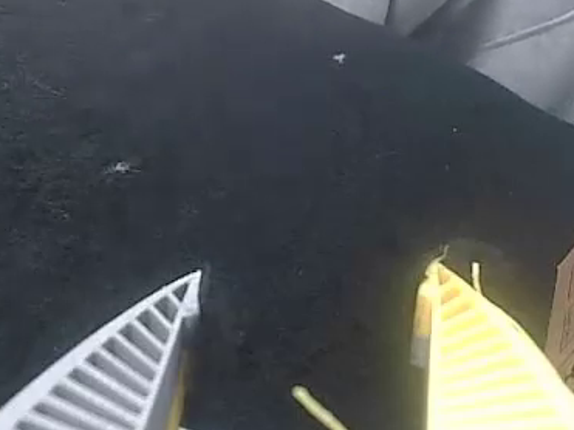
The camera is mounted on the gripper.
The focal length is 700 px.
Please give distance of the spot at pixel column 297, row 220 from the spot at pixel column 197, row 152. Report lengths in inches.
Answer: About 2 inches.
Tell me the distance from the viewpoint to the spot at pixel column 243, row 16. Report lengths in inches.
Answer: About 17 inches.
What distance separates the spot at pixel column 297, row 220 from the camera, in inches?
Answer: About 12 inches.
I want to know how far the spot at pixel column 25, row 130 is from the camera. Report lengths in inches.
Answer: About 12 inches.
